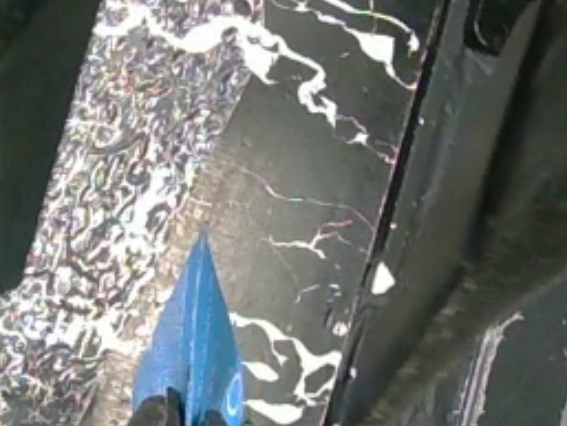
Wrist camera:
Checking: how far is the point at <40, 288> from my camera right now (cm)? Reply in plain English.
The depth of the point at <40, 288> is 34.4 cm.

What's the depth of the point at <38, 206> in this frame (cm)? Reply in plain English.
The distance between the lens and the point at <38, 206> is 13.5 cm.

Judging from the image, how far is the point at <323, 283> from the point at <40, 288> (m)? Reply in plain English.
The actual distance between the point at <323, 283> and the point at <40, 288> is close to 0.127 m.

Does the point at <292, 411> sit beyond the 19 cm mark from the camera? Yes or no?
yes

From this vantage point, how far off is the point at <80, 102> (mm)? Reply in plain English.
In this image, the depth of the point at <80, 102> is roughly 364 mm.

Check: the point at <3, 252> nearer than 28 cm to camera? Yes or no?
yes

